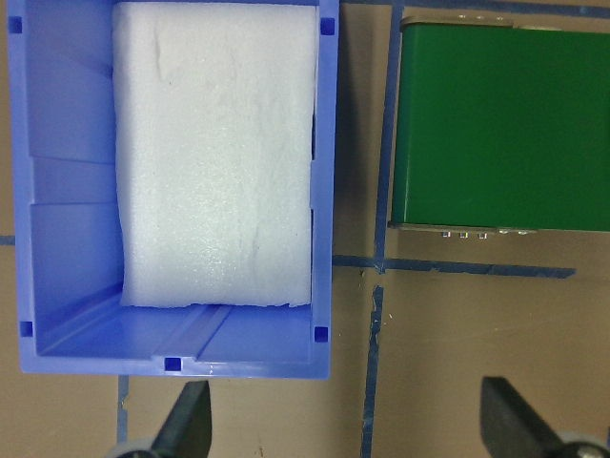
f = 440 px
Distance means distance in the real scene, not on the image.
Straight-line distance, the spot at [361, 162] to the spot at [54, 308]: 270 mm.
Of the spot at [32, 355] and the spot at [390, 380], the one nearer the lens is the spot at [32, 355].
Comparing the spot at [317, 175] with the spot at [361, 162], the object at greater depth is the spot at [361, 162].
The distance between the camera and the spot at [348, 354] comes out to 419 mm.
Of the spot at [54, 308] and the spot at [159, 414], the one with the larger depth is the spot at [159, 414].
